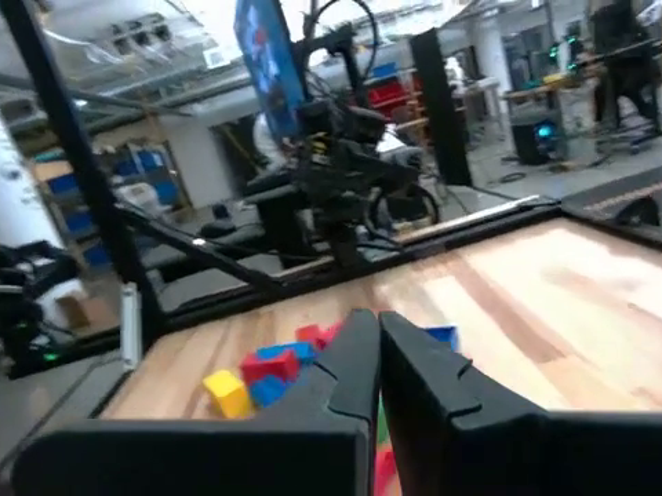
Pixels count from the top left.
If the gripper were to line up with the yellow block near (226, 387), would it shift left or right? Left.
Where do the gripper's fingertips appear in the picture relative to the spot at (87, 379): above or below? Above.
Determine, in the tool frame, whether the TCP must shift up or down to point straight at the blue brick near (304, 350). Down.
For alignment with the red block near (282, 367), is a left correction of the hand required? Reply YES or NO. YES.
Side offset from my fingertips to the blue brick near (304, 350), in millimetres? 50 mm to the left.
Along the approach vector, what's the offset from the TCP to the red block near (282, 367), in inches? 12.8 in.
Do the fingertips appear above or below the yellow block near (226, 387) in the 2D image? Above.
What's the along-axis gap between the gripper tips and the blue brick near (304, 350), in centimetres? 35.7 cm.
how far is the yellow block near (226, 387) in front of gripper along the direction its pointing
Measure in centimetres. 29.9 cm.
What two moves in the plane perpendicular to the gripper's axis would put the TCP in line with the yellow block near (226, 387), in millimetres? 128 mm to the left, then 247 mm down.
